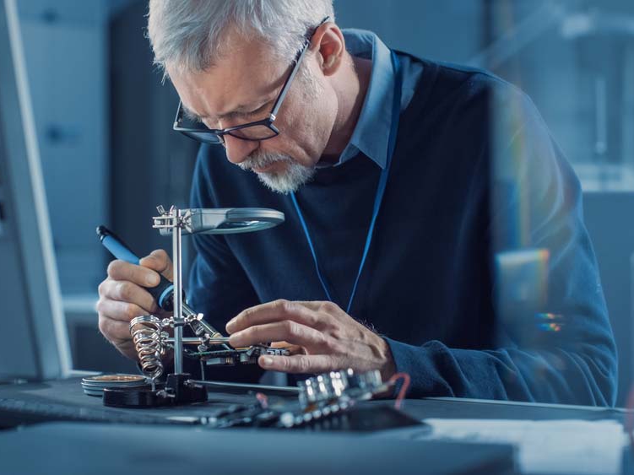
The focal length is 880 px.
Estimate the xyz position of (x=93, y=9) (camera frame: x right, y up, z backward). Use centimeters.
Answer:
(-110, 112, -430)

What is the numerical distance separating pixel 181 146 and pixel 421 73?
283 cm

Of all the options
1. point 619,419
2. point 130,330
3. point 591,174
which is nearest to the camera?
point 619,419

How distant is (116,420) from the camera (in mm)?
758

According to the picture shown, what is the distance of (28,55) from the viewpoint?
4166 millimetres

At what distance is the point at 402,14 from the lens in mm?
3546

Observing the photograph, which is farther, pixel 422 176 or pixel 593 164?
pixel 593 164

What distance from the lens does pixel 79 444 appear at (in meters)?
0.59

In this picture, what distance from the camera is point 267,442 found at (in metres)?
0.58

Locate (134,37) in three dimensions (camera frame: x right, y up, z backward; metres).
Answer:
(-0.91, 1.00, -4.37)

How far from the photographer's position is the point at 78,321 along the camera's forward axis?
2844 mm

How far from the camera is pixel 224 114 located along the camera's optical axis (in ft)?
4.29

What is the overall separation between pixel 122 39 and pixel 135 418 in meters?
3.90

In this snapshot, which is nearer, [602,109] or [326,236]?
[326,236]

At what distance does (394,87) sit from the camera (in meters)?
1.56

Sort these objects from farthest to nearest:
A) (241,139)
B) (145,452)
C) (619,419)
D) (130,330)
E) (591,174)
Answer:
(591,174) > (241,139) > (130,330) > (619,419) > (145,452)

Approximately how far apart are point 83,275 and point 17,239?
11.4 ft

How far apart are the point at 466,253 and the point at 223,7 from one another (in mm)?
559

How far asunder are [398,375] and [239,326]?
183mm

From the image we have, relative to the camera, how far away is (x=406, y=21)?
11.6 feet

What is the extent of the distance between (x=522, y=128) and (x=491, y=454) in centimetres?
100

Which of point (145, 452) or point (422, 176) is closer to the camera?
point (145, 452)

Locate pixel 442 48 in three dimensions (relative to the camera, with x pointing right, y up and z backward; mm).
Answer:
(501, 754, -3541)
